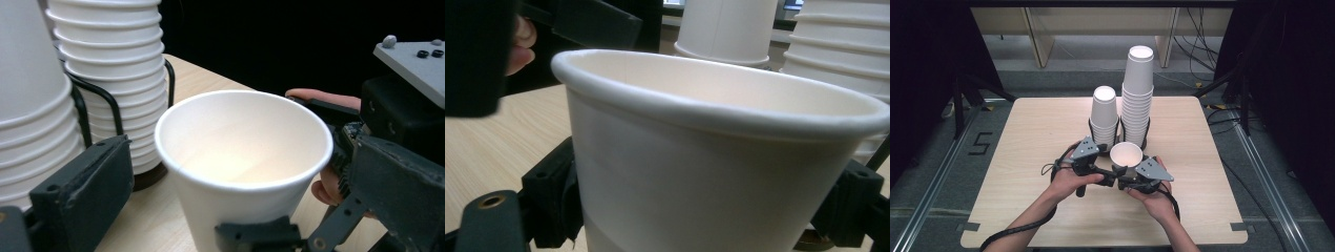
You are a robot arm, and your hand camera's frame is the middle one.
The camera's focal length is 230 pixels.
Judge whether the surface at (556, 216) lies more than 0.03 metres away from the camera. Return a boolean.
true

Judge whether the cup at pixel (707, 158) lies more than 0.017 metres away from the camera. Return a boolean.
true

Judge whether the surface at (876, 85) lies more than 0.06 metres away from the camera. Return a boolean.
true

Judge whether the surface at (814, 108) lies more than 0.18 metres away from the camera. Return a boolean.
false

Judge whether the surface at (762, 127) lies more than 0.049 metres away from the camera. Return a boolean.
false

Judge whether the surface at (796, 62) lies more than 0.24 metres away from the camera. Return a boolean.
false

